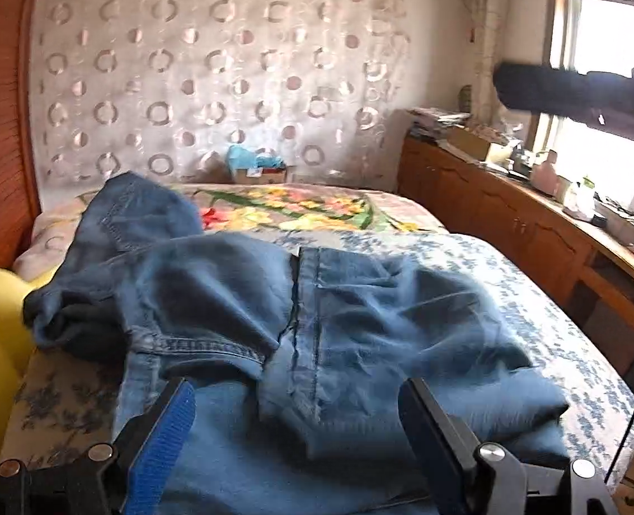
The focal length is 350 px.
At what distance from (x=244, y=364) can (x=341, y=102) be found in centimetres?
207.4

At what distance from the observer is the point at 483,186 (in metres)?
1.68

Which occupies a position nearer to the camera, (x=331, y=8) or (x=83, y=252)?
(x=83, y=252)

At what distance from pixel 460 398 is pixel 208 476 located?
0.16 metres

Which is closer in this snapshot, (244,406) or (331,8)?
(244,406)

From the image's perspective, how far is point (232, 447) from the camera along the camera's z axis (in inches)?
6.45

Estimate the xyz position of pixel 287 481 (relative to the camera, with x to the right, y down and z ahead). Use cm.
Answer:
(-1.4, 11.7, 15.4)

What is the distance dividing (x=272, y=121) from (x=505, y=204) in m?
1.38

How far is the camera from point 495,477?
58 mm

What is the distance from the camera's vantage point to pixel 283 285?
0.27m

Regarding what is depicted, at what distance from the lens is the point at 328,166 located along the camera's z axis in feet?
7.13

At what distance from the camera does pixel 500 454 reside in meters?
0.07

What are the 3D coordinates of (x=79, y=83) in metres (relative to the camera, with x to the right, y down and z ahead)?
(-1.291, -1.033, 1.430)

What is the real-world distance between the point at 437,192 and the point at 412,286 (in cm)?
186.0

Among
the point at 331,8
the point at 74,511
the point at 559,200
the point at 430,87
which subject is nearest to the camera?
the point at 74,511

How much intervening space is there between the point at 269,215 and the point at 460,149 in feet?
4.25

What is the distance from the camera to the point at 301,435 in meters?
0.17

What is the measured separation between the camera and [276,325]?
23.6 centimetres

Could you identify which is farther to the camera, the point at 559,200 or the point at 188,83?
the point at 188,83

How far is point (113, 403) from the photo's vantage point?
21.4cm

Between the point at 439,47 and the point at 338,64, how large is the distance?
769 mm

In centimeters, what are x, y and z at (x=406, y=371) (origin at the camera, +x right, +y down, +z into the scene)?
(6.3, 7.7, 22.5)

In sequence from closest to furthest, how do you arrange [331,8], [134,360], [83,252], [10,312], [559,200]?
[134,360] < [83,252] < [10,312] < [559,200] < [331,8]
